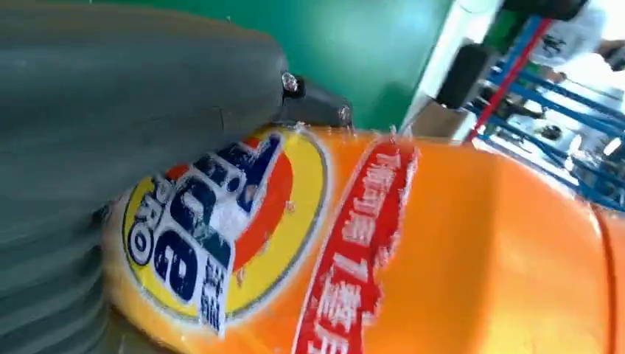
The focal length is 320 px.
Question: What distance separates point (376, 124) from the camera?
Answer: 75 centimetres

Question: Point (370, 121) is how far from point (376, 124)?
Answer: 5 centimetres

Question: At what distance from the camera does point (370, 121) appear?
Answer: 71 centimetres

